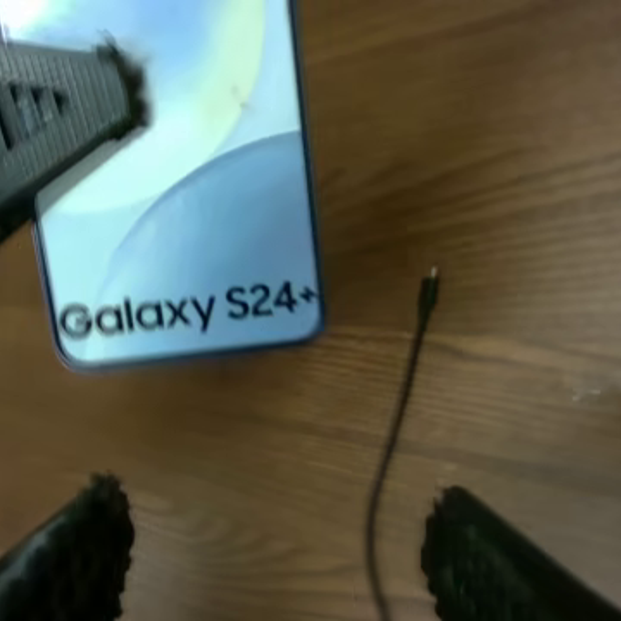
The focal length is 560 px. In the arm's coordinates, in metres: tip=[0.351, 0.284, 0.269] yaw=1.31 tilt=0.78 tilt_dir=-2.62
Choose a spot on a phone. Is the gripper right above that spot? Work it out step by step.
Phone: pixel (180, 252)
Spot straight below the gripper: (566, 407)
Gap right in the image ≈ -0.055 m
Gap up in the image ≈ 0.055 m
Image right, in the arm's axes = (cos(yaw), sin(yaw)) = (cos(1.31), sin(1.31)) = (0.258, 0.966)
Image up, in the arm's axes = (-sin(yaw), cos(yaw)) = (-0.966, 0.258)
Move = gap right * image right + gap up * image up = -0.055 * (0.258, 0.966) + 0.055 * (-0.966, 0.258) = (-0.067, -0.039) m
Target = tip + move = (0.351, 0.284) + (-0.067, -0.039) = (0.284, 0.245) m
Distance to move = sqrt((-0.067)^2 + (-0.039)^2) = 0.078 m
Lined up (within 0.02 m)? 0.078 >= 0.02, so no
